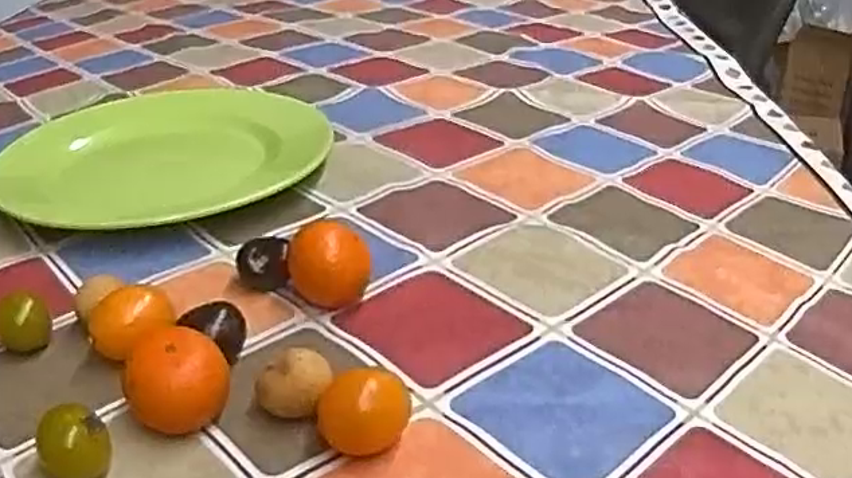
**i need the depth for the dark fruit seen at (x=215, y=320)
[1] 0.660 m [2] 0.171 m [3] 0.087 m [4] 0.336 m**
[4] 0.336 m

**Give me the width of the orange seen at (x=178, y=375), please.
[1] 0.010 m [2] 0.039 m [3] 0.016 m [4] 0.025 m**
[2] 0.039 m

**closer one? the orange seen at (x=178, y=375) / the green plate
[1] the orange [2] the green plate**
[1] the orange

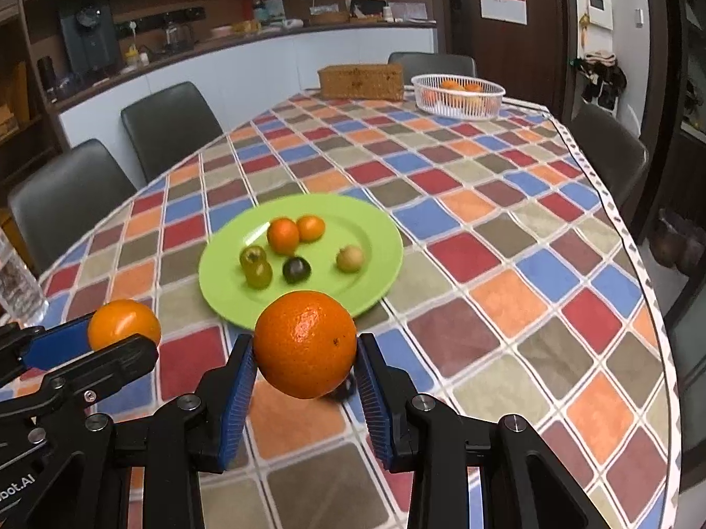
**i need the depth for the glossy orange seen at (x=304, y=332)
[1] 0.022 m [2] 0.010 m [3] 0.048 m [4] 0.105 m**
[4] 0.105 m

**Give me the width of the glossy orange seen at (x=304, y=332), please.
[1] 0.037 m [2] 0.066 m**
[1] 0.037 m

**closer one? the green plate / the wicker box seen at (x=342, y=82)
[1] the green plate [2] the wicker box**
[1] the green plate

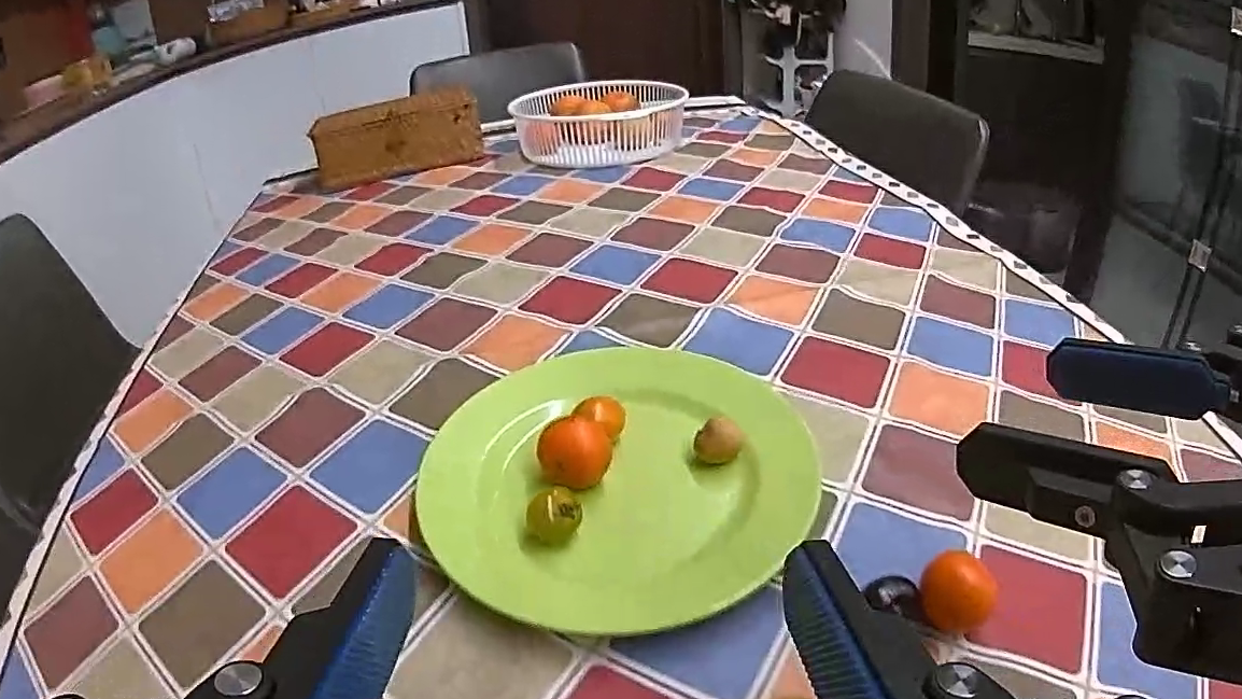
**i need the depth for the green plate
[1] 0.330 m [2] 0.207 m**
[1] 0.330 m

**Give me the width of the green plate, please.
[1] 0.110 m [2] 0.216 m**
[2] 0.216 m

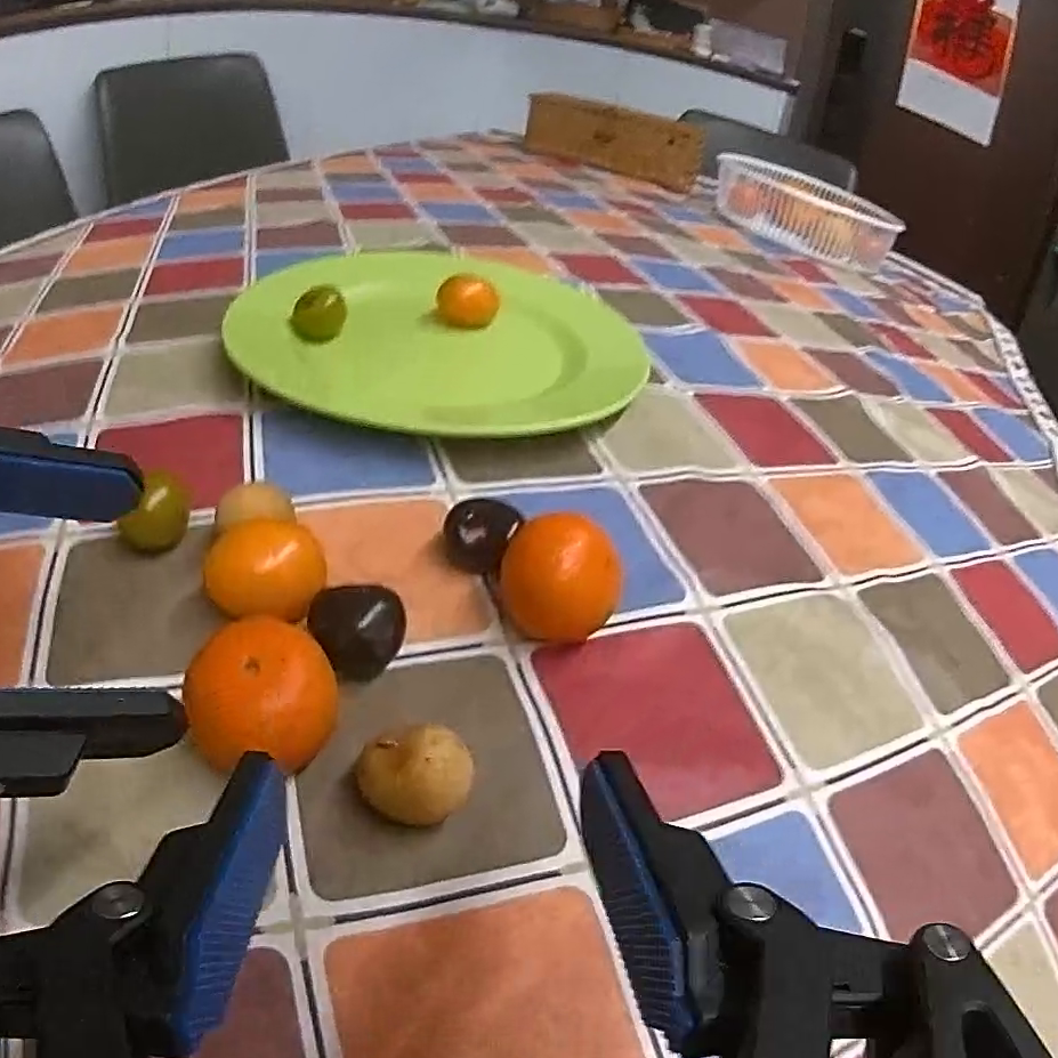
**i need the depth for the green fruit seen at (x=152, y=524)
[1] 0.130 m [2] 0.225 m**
[2] 0.225 m

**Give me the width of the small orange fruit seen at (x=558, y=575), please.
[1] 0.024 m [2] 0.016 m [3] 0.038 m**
[3] 0.038 m

